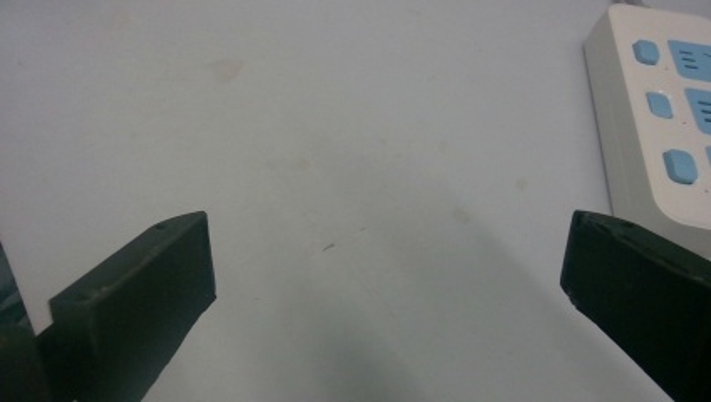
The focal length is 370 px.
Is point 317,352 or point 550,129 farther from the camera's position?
point 550,129

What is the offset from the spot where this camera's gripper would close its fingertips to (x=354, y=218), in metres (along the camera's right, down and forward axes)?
(-0.009, 0.003, 0.073)

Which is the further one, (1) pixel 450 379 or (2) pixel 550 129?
(2) pixel 550 129

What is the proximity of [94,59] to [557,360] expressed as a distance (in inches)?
12.14

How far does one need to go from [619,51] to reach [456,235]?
0.515ft

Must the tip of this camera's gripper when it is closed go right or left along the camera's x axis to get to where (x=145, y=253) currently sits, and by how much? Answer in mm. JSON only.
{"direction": "left", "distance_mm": 49}

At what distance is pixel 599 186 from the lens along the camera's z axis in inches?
8.02

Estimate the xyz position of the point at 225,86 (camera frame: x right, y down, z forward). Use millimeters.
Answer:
(-80, -71, 224)

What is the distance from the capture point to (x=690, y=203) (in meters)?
0.17

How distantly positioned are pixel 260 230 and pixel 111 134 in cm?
10.6

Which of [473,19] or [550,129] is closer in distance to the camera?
[550,129]

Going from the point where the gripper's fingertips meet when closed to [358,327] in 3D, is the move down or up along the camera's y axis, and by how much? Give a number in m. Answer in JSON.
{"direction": "down", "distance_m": 0.049}

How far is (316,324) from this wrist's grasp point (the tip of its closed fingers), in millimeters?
72

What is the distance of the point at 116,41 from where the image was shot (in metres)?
0.24

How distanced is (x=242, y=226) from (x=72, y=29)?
0.20 m

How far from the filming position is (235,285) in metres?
0.17

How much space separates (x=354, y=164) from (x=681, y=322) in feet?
0.51

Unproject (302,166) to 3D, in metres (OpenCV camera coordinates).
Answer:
(-0.028, -0.018, 0.199)

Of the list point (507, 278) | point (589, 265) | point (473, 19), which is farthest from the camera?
point (473, 19)

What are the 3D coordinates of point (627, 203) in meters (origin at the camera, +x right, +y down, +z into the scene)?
(0.139, 0.002, 0.184)

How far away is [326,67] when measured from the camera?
237 millimetres

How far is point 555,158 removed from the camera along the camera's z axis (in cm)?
21.2

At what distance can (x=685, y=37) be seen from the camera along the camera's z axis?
0.23 m

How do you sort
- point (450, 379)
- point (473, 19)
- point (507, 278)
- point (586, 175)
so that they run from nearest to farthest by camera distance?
1. point (450, 379)
2. point (507, 278)
3. point (586, 175)
4. point (473, 19)

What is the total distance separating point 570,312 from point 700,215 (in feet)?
0.24

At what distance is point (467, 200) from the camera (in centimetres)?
19.5

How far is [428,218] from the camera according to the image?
0.616ft
